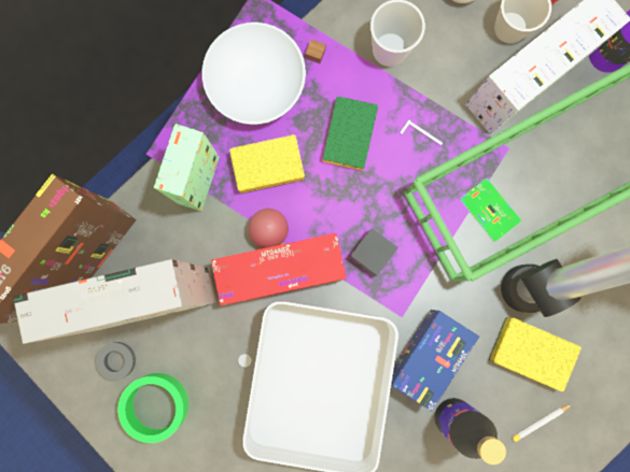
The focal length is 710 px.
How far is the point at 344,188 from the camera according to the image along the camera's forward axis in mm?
1108

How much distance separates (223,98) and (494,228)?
46.7cm

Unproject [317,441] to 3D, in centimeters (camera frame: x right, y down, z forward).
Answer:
(0.3, 31.5, 107.5)

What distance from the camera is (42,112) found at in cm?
130.3

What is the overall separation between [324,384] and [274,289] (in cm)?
17.6

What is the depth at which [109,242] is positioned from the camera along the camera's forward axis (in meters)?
1.052

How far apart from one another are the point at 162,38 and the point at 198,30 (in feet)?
0.431

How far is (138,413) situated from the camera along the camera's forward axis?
1079mm

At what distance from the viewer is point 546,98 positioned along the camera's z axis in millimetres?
1123

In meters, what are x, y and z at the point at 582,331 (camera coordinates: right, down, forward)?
(0.410, 0.147, 1.095)

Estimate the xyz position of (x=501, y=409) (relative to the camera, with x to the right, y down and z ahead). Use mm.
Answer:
(285, 265, 1084)

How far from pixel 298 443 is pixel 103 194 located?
37.51 inches

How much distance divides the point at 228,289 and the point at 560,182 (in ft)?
1.771

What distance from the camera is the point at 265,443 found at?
3.524 ft

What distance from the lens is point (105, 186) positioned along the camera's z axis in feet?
5.785

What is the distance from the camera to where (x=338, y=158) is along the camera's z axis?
3.567ft

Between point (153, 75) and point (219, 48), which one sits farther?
point (153, 75)

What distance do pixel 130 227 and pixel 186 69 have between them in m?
0.689

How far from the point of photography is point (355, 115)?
109.3 centimetres
